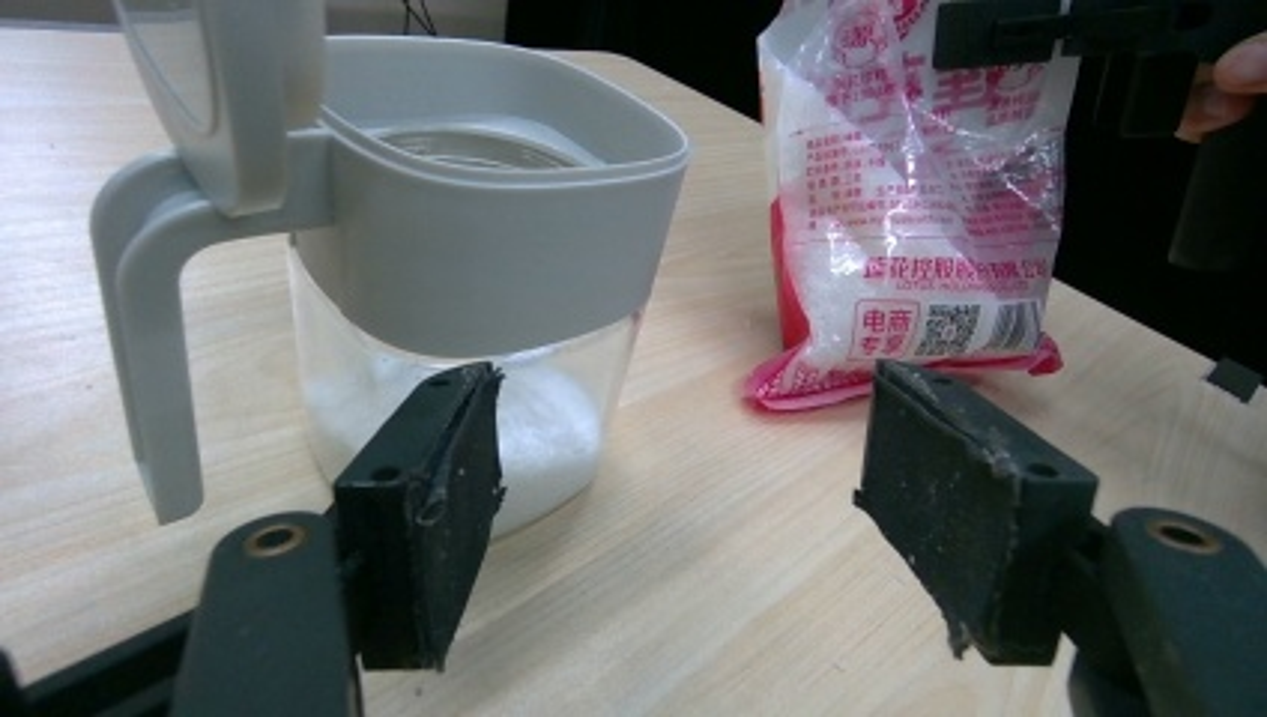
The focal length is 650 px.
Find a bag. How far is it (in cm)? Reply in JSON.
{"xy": [912, 150], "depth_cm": 24.5}
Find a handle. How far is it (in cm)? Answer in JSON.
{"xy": [159, 222], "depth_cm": 9.8}
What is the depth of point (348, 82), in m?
0.139
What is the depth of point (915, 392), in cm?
9.1
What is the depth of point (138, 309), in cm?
10.3
